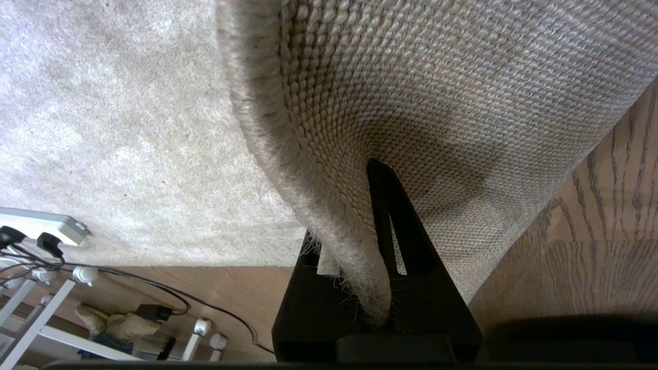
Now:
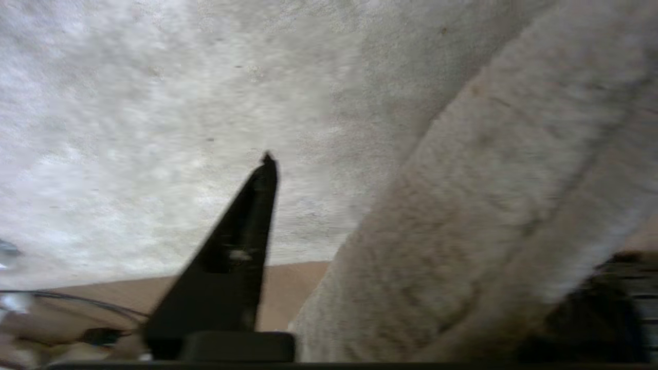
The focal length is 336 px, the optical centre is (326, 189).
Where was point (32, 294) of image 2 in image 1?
[97, 269]
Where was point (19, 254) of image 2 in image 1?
[89, 233]
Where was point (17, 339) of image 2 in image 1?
[81, 305]
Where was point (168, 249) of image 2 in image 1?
[225, 242]
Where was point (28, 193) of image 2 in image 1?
[102, 181]
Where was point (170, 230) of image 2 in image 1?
[229, 225]
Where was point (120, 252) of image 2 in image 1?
[179, 240]
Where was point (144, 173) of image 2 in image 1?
[211, 169]
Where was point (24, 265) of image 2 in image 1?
[93, 244]
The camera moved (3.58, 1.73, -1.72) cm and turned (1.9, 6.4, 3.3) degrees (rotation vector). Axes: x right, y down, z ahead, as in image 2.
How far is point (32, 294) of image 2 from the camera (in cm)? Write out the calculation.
Match in image 1: (97, 269)
Lens distortion: small
Without the rotation = (97, 269) rotated by (-1.9, -6.4, -3.3) degrees = (41, 304)
Shift in y = 304 - 294 = 10 px
Pixels from centre = 304 - 189 = 115 px
Depth = (focal length * move down - pixels from centre * move ahead) / shift = (336 * 1.73 - 115 * (-1.72)) / 10 = (581.28 - (-197.8)) / 10 = 779.08 / 10 = 77.9 cm
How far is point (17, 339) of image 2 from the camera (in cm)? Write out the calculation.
Match in image 1: (81, 305)
Lens distortion: small
Without the rotation = (81, 305) rotated by (-1.9, -6.4, -3.3) degrees = (23, 346)
Shift in y = 346 - 339 = 7 px, too small to triangulate
Depth ≈ 119.6 cm
